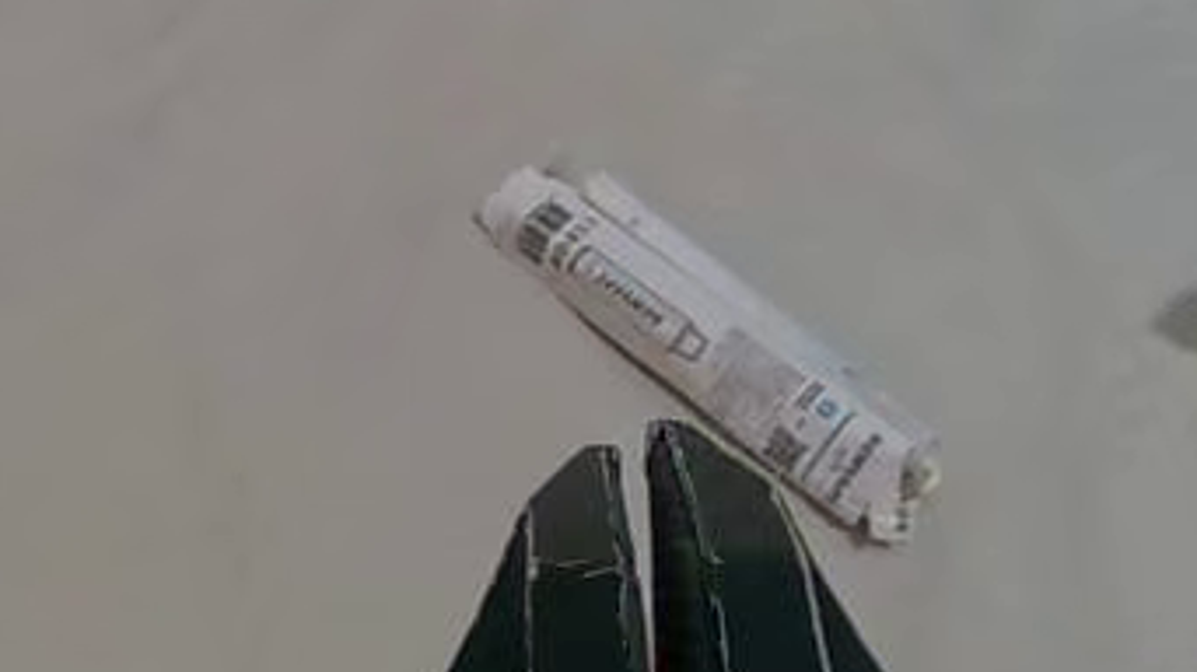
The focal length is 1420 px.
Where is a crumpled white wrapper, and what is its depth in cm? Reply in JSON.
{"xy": [708, 348], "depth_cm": 38.0}
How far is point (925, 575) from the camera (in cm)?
34.8
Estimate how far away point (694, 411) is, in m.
0.383
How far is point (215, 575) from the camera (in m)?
0.349
